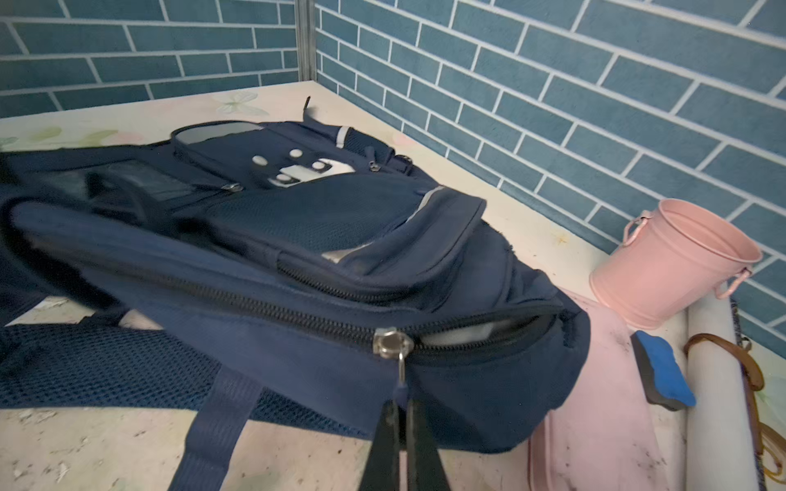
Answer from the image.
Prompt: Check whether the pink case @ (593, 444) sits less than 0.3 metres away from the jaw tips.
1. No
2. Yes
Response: 2

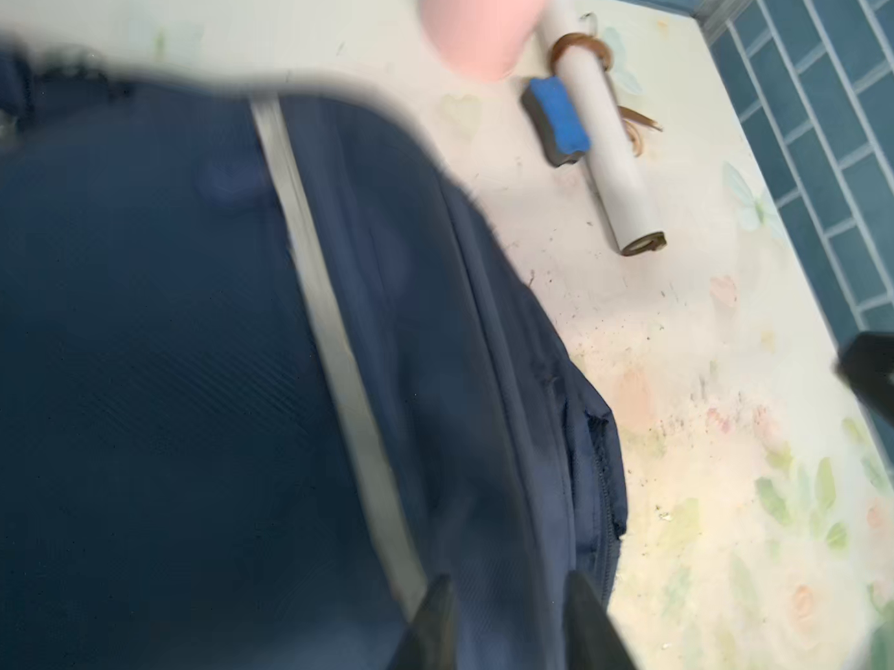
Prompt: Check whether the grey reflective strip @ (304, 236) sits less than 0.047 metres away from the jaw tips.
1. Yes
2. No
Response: 2

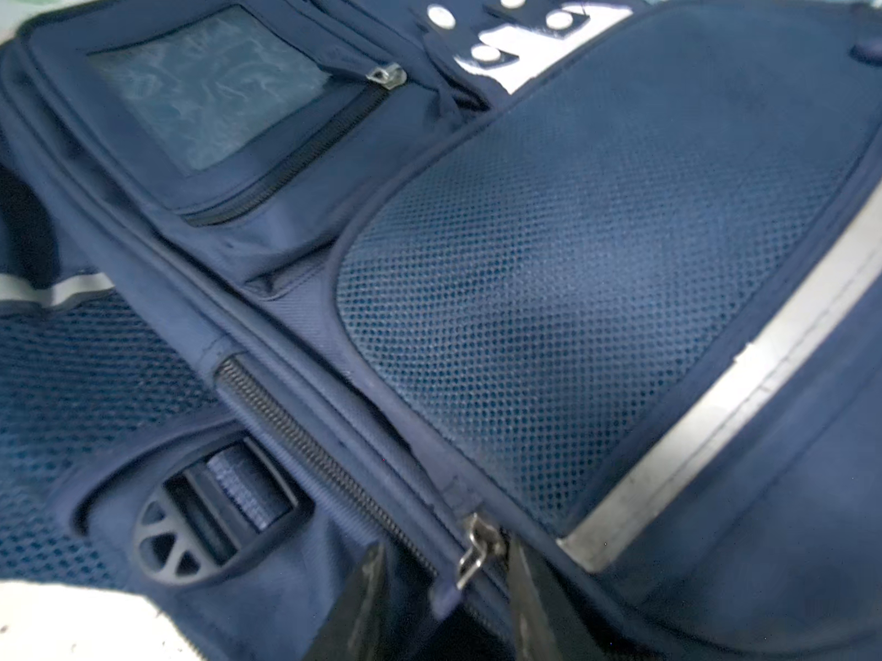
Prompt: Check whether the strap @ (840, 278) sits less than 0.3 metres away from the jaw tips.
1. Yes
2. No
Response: 1

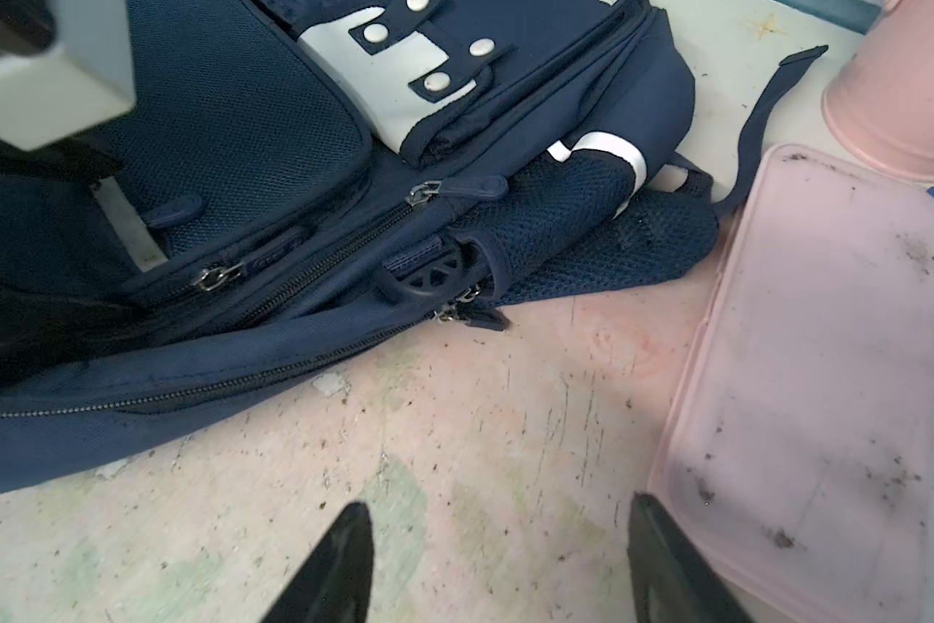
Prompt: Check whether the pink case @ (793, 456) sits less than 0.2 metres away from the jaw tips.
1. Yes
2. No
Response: 1

